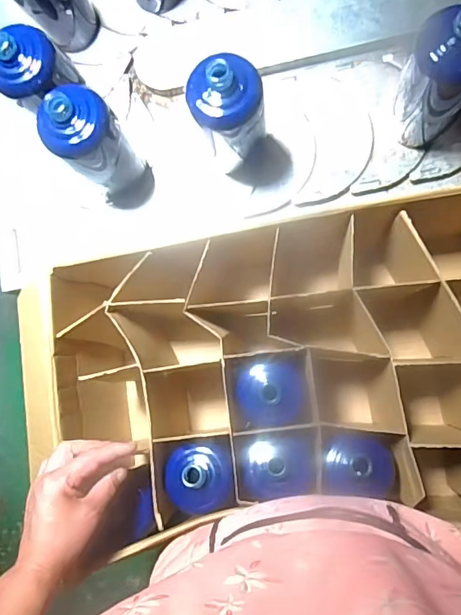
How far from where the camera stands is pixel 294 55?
0.634 m

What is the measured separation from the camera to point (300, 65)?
0.638 m

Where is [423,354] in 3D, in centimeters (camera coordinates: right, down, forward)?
(27.4, 6.6, 67.0)

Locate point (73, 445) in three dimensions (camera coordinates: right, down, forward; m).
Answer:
(-0.164, 0.144, 0.493)

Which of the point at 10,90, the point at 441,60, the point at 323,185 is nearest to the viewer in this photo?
the point at 441,60

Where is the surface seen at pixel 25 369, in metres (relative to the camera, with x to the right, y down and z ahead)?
(-0.295, 0.089, 0.683)

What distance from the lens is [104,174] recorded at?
23.87 inches

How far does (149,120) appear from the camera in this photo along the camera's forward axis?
0.668 m

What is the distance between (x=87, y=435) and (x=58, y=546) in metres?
0.177

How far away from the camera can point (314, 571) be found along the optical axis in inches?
9.86

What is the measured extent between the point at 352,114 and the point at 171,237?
0.292 m

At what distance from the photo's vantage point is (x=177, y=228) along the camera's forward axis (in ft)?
2.138

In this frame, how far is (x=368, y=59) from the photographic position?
63.1 centimetres

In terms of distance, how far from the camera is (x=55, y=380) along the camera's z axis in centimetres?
53.8

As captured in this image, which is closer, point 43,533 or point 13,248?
point 43,533

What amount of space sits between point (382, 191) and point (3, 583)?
593 mm

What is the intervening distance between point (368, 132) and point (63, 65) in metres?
0.397

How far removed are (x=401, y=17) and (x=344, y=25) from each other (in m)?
0.073

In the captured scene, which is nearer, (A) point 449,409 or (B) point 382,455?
(B) point 382,455

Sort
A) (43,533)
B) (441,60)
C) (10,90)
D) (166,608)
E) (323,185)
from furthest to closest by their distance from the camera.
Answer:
(323,185) > (10,90) > (441,60) > (43,533) > (166,608)

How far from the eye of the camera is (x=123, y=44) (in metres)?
0.675

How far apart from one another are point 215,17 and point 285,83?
0.456 ft
